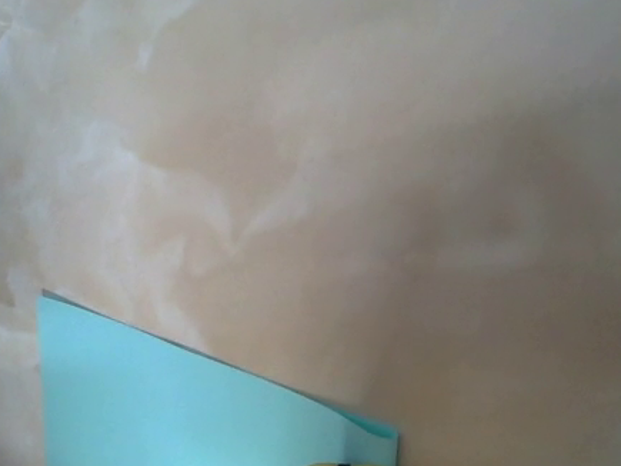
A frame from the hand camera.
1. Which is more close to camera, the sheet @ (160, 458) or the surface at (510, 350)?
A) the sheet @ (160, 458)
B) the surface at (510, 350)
B
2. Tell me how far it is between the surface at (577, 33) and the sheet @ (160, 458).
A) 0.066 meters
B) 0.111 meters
B
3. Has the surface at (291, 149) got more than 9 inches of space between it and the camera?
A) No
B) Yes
A
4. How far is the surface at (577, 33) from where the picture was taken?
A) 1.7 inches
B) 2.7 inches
B
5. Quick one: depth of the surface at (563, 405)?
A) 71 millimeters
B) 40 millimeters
A
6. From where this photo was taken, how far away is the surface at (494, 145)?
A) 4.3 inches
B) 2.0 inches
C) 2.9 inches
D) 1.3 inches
C
